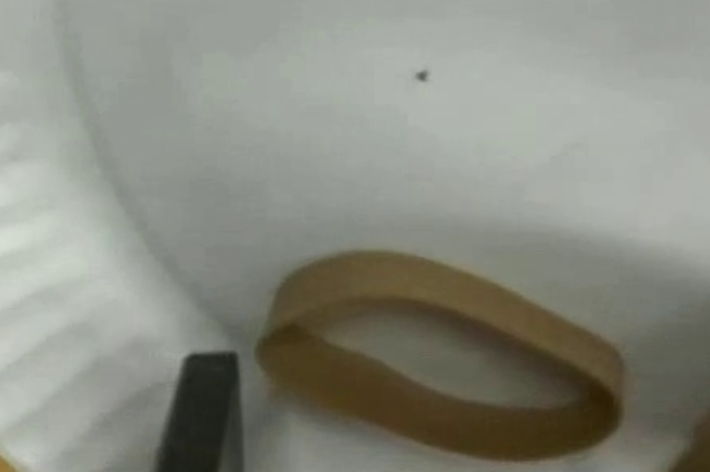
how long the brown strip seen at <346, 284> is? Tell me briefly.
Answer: Maybe 0.056 m.
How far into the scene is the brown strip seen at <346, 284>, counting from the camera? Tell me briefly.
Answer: About 0.178 m from the camera.
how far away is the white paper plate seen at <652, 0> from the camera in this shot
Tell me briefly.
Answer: I'd say 0.151 m.
